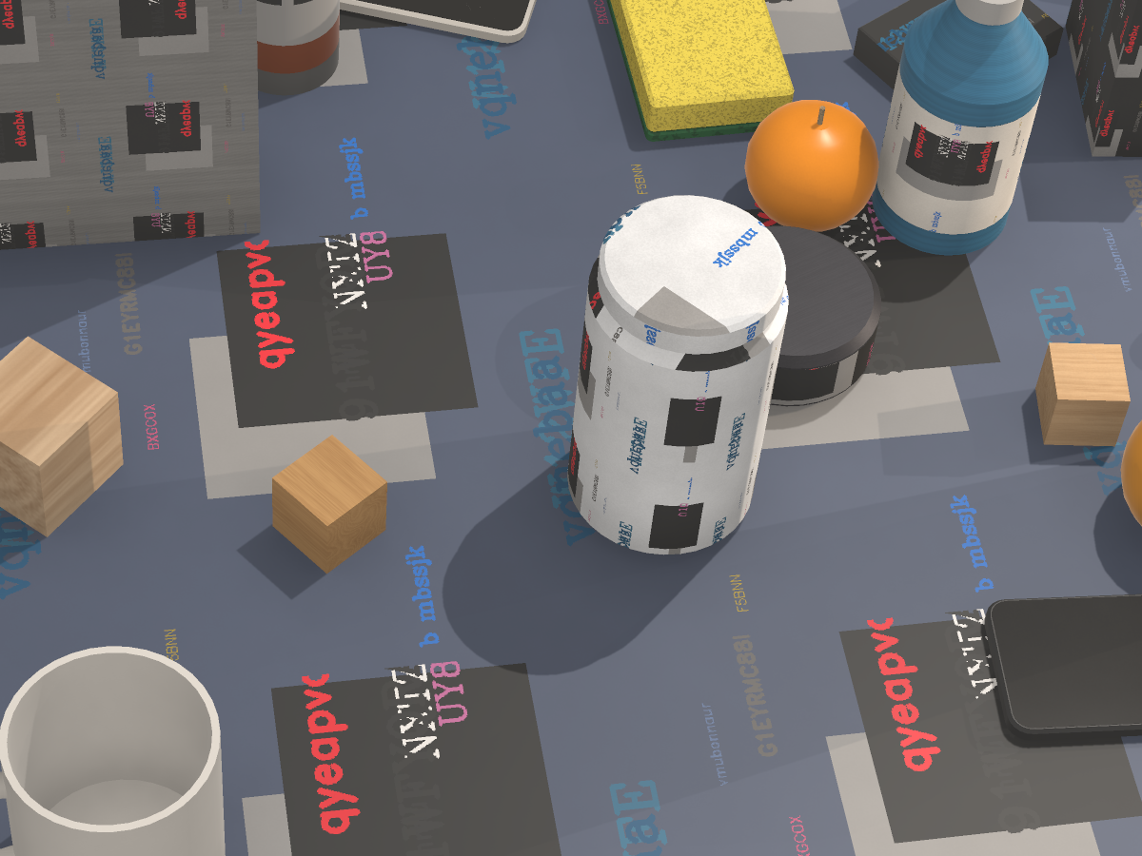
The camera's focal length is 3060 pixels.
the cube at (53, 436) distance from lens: 1.28 m
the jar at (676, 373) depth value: 1.23 m
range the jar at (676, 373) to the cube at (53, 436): 0.27 m
